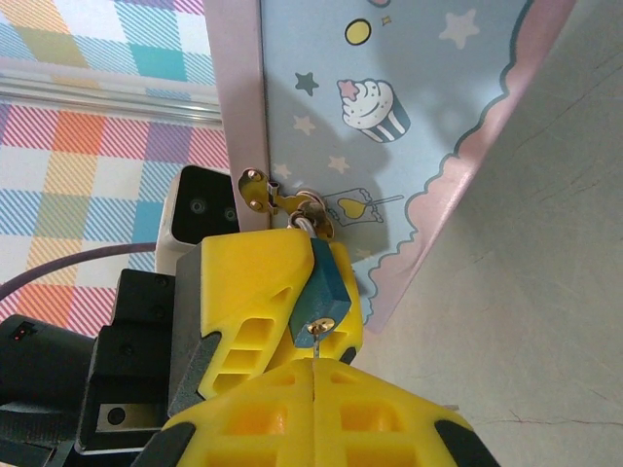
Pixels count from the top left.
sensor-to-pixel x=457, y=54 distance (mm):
77
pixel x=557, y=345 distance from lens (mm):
155
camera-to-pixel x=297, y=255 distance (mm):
111
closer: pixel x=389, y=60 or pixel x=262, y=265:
pixel x=389, y=60
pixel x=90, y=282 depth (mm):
713
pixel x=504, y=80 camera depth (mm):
76
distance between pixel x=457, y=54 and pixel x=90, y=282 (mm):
783
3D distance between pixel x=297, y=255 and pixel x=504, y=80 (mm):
67
